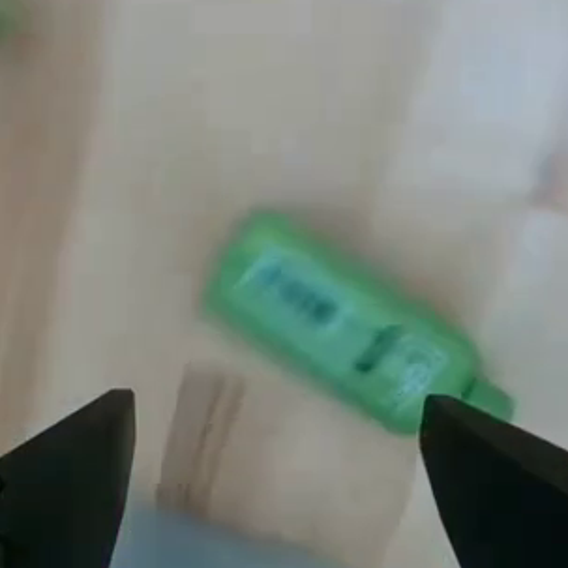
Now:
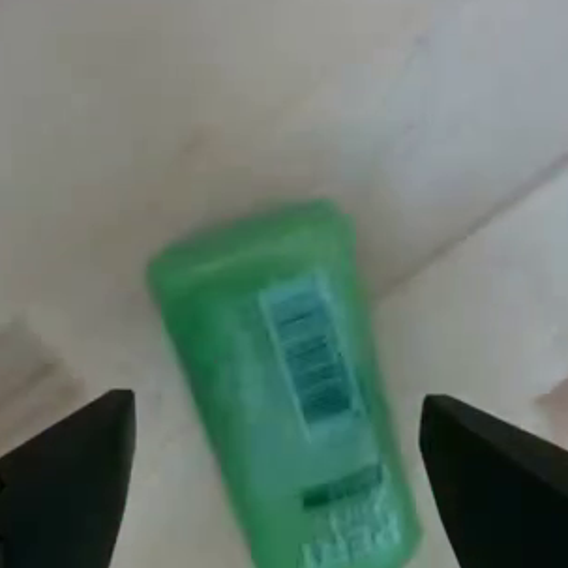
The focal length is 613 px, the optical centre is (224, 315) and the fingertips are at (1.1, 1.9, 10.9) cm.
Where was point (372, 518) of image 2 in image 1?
[416, 355]
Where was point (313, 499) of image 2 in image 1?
[364, 366]
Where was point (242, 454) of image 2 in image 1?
[307, 358]
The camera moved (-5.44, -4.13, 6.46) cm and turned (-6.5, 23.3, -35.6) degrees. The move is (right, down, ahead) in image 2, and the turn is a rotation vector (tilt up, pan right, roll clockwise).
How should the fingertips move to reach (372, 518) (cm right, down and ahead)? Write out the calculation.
Same point in image 1: (416, 355)
Lens distortion: small
Corrected for the turn = (416, 355) rotated by (6.5, -23.3, 35.6) degrees = (140, 315)
Parallax in x = 140 − 372 = -232 px
Pixels from centre = 140 − 224 = -84 px
Depth = (focal length × move right − pixels from centre × move ahead) ÷ parallax = (613 × (-5.44) − (-84) × 6.46) ÷ (-232) = (-3334.72 − (-542.64)) ÷ (-232) = -2792.08 ÷ (-232) = 12.0 cm
Right of the camera = (x − centre x) × depth ÷ focal length = (372 − 224) × 12.0 ÷ 613 = 2.9 cm
Down from the camera = (y − centre y) × depth ÷ focal length = (518 − 315) × 12.0 ÷ 613 = 4.0 cm
Offset = (right, down, depth) − fingertips = (2.9, 4.0, 12.0) − (1.1, 1.9, 10.9) = (1.8, 2.1, 1.1) cm
Would the fingertips close on that exact spot? no
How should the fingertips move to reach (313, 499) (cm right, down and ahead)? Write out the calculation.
Same point in image 1: (364, 366)
Lens distortion: small
Corrected for the turn = (364, 366) rotated by (6.5, -23.3, 35.6) degrees = (92, 295)
Parallax in x = 92 − 313 = -221 px
Pixels from centre = 92 − 224 = -132 px
Depth = (focal length × move right − pixels from centre × move ahead) ÷ parallax = (613 × (-5.44) − (-132) × 6.46) ÷ (-221) = (-3334.72 − (-852.72)) ÷ (-221) = -2482 ÷ (-221) = 11.2 cm
Right of the camera = (x − centre x) × depth ÷ focal length = (313 − 224) × 11.2 ÷ 613 = 1.6 cm
Down from the camera = (y − centre y) × depth ÷ focal length = (499 − 315) × 11.2 ÷ 613 = 3.4 cm
Offset = (right, down, depth) − fingertips = (1.6, 3.4, 11.2) − (1.1, 1.9, 10.9) = (0.5, 1.5, 0.3) cm
Would the fingertips close on that exact spot? maybe
